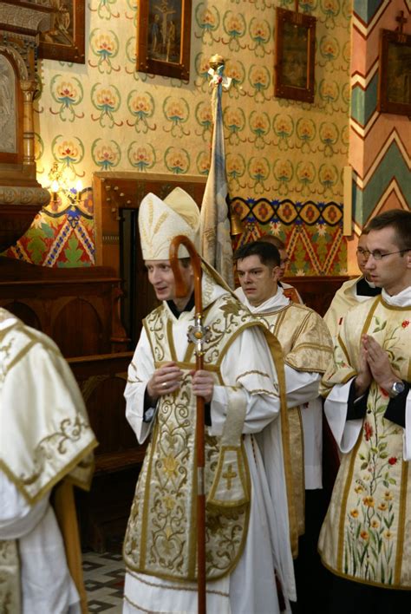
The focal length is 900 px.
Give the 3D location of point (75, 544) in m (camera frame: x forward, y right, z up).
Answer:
(2.41, -0.35, -0.63)

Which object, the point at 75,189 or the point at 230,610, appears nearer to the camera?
the point at 230,610

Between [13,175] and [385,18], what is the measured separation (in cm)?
500

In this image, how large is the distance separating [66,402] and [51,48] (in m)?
5.13

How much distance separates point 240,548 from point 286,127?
6.12m

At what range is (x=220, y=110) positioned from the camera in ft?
23.2

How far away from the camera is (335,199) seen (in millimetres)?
9492

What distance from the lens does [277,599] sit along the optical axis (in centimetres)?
348

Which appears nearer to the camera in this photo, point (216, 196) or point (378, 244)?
point (378, 244)

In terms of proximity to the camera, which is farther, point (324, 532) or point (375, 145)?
point (375, 145)

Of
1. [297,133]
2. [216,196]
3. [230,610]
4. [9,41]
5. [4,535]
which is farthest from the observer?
[297,133]

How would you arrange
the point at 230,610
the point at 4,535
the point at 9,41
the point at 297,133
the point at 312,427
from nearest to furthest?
the point at 4,535, the point at 230,610, the point at 312,427, the point at 9,41, the point at 297,133

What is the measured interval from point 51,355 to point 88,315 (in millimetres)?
4814

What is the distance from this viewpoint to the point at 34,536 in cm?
229

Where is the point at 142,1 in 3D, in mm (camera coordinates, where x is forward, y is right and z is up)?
(7445, -519, 2523)

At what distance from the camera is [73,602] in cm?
236

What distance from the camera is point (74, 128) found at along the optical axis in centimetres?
706

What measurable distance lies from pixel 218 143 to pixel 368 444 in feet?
13.6

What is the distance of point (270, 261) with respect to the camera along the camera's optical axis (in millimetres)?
4586

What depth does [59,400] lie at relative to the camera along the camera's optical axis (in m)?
2.27

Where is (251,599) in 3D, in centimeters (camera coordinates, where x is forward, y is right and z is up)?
(340, 17, -110)

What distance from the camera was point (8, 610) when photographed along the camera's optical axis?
2279mm

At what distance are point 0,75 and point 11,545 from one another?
450 cm
